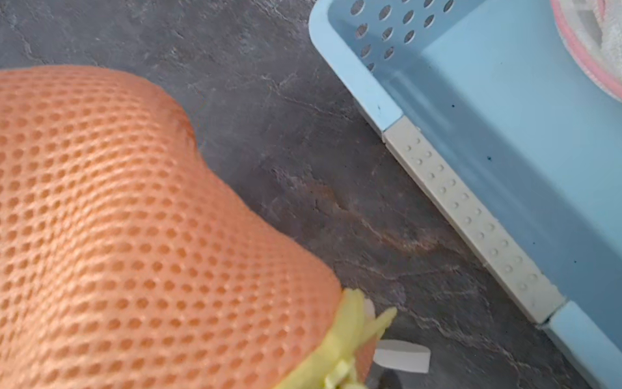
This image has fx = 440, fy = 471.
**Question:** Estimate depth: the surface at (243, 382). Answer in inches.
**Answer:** Roughly 3.3 inches from the viewpoint.

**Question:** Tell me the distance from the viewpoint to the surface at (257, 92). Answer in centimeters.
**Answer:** I'd say 27.8 centimeters.

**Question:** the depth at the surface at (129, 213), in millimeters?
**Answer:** Somewhere near 100 millimeters.

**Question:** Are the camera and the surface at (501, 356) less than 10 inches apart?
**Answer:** Yes

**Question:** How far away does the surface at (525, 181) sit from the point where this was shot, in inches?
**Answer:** I'd estimate 8.8 inches.

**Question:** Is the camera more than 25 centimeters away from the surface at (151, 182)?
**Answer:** No

